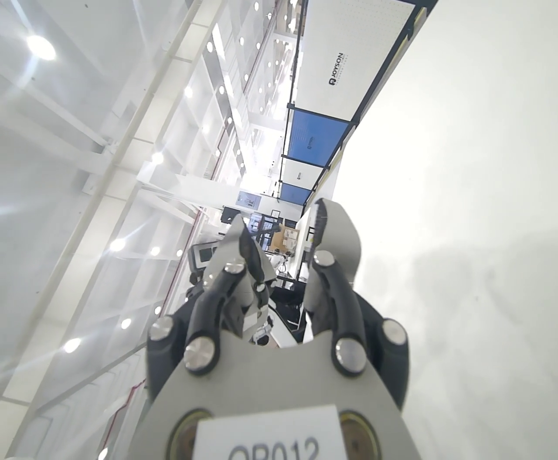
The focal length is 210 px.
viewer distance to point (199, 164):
6.91 metres.
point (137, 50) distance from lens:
4.64 metres.
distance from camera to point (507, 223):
0.13 metres.
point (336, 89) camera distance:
2.32 metres.
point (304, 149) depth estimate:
3.37 metres.
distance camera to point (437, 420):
0.14 metres.
